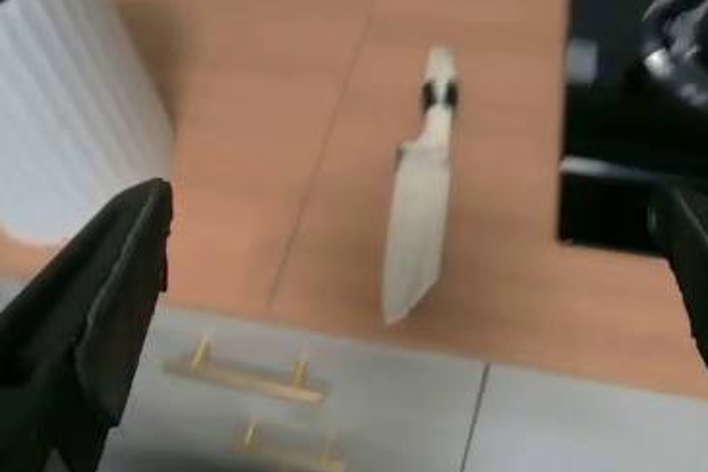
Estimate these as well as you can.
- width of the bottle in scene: not in frame
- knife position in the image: <413, 244>
